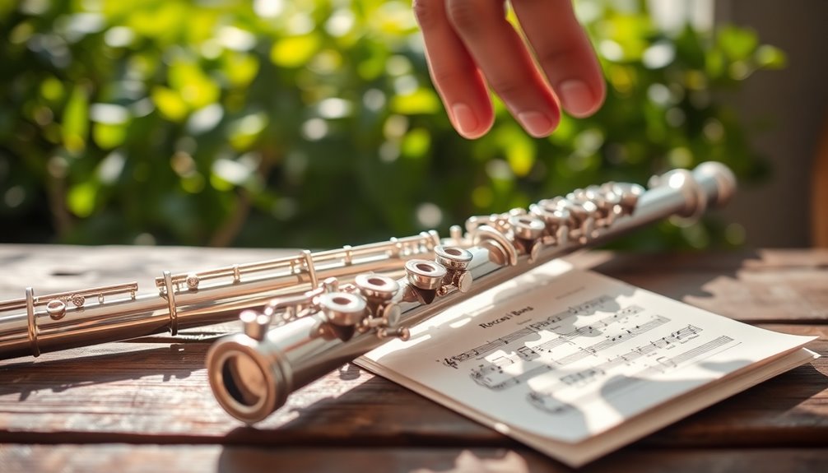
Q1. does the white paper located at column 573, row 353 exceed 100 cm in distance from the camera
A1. No

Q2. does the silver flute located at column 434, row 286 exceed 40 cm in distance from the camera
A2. Yes

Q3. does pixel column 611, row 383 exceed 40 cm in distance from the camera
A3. Yes

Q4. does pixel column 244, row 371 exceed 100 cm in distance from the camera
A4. No

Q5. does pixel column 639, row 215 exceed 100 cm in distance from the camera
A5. No

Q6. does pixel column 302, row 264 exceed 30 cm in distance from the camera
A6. Yes

